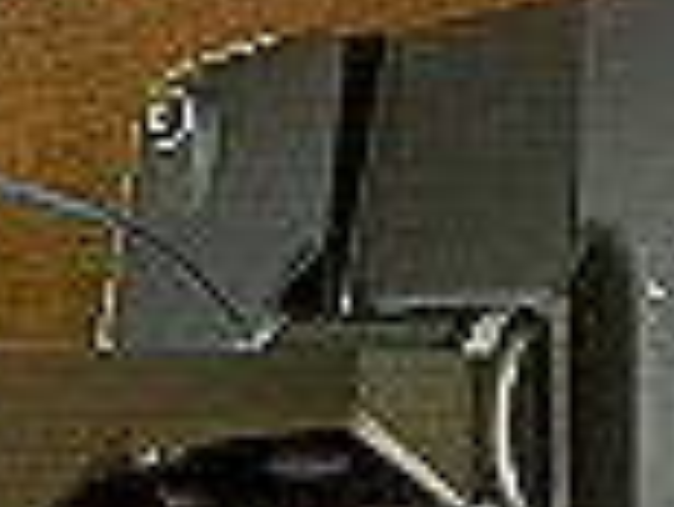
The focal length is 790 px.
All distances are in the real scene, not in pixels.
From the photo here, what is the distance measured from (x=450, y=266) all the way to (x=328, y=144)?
13.7cm

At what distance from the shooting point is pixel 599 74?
0.478 m

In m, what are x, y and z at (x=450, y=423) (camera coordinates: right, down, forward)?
(0.053, 0.079, 0.361)

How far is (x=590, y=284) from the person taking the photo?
1.485ft

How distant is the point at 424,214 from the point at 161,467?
0.989ft

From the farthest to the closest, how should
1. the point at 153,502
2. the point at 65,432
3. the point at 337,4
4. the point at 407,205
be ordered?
the point at 337,4
the point at 407,205
the point at 153,502
the point at 65,432

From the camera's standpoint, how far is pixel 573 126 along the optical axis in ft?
1.703

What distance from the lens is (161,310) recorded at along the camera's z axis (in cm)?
67.2

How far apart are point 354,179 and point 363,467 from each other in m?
0.298

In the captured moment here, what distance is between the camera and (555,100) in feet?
1.757

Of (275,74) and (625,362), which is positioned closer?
(625,362)

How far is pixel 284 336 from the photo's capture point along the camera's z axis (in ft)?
1.516

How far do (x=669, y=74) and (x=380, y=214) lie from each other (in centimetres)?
23.0

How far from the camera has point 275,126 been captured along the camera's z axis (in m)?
0.637

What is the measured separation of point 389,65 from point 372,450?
372 millimetres

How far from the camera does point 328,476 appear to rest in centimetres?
34.1

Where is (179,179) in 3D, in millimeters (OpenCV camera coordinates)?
(-128, -62, 688)

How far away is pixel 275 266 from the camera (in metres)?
0.600

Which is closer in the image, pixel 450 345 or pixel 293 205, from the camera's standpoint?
pixel 450 345

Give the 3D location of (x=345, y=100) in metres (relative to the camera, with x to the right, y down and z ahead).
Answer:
(0.009, -0.116, 0.610)

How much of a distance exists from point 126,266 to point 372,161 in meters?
0.232

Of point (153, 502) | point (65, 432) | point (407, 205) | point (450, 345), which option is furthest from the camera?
point (407, 205)

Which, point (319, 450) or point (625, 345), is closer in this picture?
point (319, 450)
